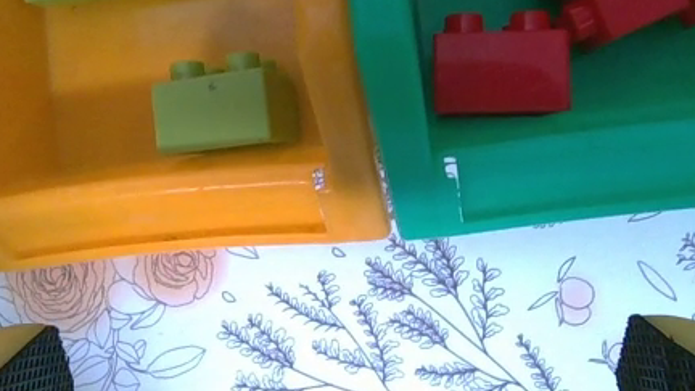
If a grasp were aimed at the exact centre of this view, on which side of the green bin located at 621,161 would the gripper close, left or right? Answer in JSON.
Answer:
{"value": "left"}
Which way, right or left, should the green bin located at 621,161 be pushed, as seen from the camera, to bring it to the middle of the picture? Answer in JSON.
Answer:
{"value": "left"}
